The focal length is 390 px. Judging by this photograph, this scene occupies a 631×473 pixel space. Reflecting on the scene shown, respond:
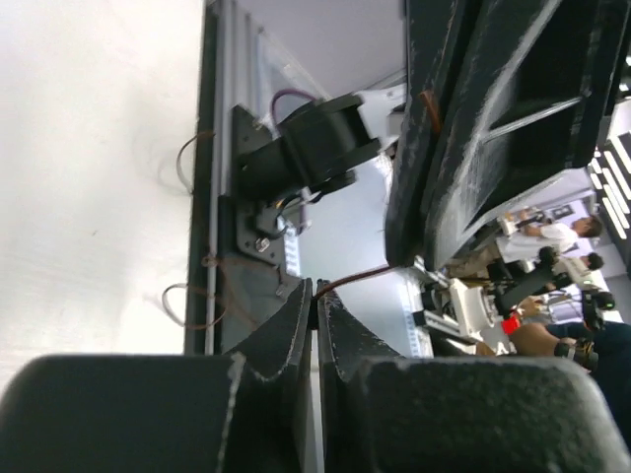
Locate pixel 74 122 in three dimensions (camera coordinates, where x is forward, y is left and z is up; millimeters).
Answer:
(289, 184, 91)

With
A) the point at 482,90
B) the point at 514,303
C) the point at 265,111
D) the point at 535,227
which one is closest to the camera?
the point at 482,90

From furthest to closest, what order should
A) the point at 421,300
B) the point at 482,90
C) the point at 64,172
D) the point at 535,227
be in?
the point at 535,227, the point at 421,300, the point at 64,172, the point at 482,90

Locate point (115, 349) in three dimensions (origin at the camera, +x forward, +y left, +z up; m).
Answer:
(0.263, 0.139, -0.073)

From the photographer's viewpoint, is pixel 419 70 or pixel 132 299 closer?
pixel 419 70

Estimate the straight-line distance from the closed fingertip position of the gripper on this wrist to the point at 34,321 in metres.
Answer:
0.186

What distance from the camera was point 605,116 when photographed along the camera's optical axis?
12.5cm

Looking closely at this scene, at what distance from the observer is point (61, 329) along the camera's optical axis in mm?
238

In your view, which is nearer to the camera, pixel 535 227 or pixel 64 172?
pixel 64 172

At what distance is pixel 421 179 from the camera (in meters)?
0.091

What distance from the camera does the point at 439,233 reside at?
0.293 ft

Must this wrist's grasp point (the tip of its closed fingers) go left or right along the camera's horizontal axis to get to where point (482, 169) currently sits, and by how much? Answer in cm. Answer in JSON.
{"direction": "right", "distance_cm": 4.6}

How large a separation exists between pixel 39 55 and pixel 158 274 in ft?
0.598

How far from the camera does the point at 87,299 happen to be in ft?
0.842

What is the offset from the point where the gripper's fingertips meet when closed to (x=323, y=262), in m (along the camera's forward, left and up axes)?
(0.394, -0.010, -0.011)

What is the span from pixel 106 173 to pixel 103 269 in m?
0.078

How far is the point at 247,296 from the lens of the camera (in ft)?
1.269

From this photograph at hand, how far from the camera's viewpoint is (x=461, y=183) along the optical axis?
3.56 inches

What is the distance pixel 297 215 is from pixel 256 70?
0.224 metres

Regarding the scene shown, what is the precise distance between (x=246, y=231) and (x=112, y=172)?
14.3 cm

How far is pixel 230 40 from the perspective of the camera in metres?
0.521

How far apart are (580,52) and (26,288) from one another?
29.1 centimetres

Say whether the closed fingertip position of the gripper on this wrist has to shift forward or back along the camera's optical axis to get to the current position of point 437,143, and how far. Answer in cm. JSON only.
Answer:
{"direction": "back", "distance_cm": 5.7}

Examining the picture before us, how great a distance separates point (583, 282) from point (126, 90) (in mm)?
1162

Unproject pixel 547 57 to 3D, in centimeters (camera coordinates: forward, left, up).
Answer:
(12.0, -7.2, 5.8)

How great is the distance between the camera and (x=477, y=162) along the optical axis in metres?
0.098

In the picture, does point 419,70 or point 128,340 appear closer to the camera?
point 419,70
